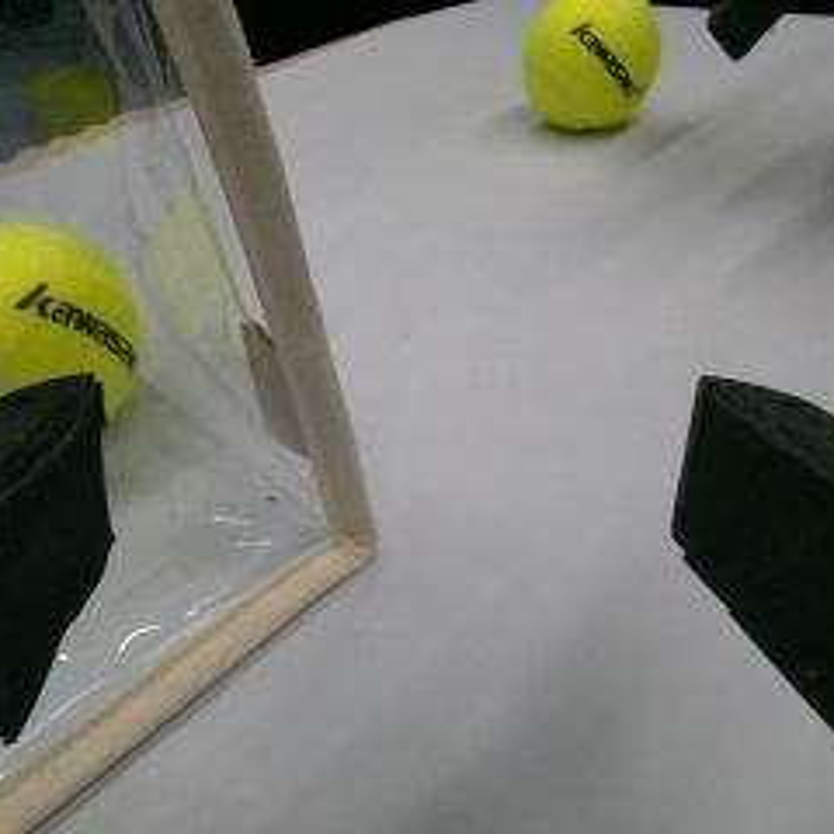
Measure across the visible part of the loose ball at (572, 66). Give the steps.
Actual span ≈ 6.3 cm
Endpoints: (522, 66), (658, 66)
Span in pixels = 658 - 522 = 136 px
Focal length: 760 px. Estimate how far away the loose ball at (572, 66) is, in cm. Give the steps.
Depth = focal length · actual span / span in pixels = 760 · 6.3 / 136 = 35.2 cm
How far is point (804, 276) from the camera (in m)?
0.265
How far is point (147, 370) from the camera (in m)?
0.261
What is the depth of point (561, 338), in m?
0.250
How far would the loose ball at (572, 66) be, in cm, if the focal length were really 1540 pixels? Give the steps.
Depth = focal length · actual span / span in pixels = 1540 · 6.3 / 136 = 71.3 cm
